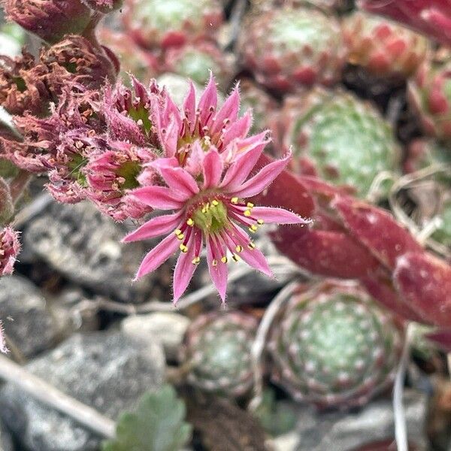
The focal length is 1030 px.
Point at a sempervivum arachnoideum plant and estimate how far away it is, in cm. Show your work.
Position in the image: (334, 346)
Endpoints: (270, 343), (399, 350)
Size in pixels = √((399 - 270)² + (350 - 343)²) = 129 px
True size ≈ 2.0 cm
Distance = focal length × true size / size in pixels = 1030 × 2.0 / 129 = 16.0 cm
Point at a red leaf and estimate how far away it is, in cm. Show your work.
Position in the image: (325, 252)
Endpoints: (271, 236), (377, 266)
Size in pixels = √((377 - 271)² + (266 - 236)²) = 110 px
True size ≈ 1.4 cm
Distance = focal length × true size / size in pixels = 1030 × 1.4 / 110 = 13.1 cm
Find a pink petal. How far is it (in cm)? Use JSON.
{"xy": [185, 267], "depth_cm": 10.4}
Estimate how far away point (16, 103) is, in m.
0.11
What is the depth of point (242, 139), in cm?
10.0
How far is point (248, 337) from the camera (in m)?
0.17
